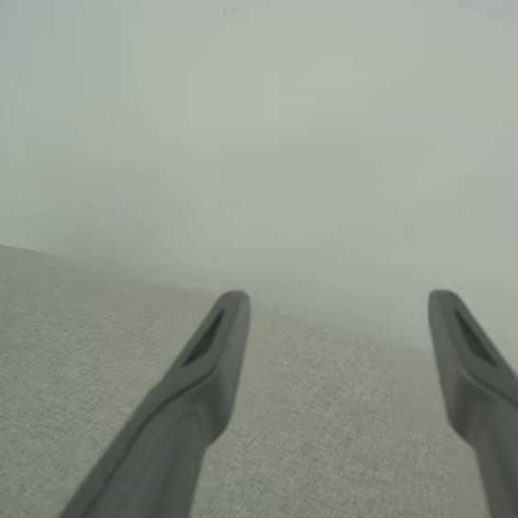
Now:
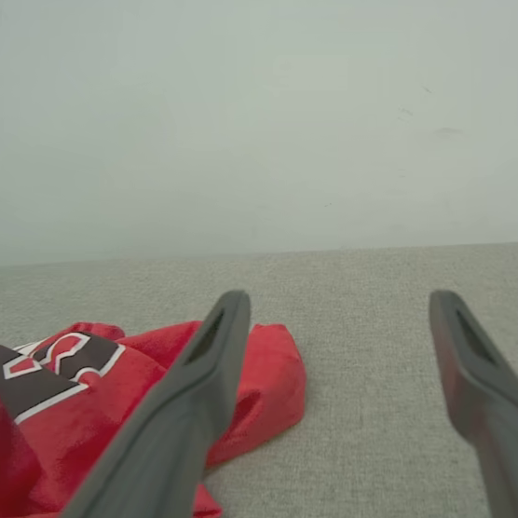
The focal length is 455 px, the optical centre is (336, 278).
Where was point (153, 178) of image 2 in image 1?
[341, 222]
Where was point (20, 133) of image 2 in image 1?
[219, 143]
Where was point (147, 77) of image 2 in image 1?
[372, 110]
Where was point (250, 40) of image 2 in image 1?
[512, 87]
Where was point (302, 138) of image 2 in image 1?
out of view
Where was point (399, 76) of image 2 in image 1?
out of view
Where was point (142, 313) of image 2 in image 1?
[311, 432]
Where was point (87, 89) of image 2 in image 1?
[301, 111]
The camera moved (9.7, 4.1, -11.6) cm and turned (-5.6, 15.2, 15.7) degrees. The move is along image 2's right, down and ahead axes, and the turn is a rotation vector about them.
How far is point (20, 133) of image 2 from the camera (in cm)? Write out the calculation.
Match in image 1: (219, 143)
Lens distortion: too large to triangulate
Estimated depth ≈ 60.5 cm
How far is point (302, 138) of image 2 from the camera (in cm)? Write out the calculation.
Match in image 1: out of view, so can't triangulate
Estimated depth ≈ 59.5 cm
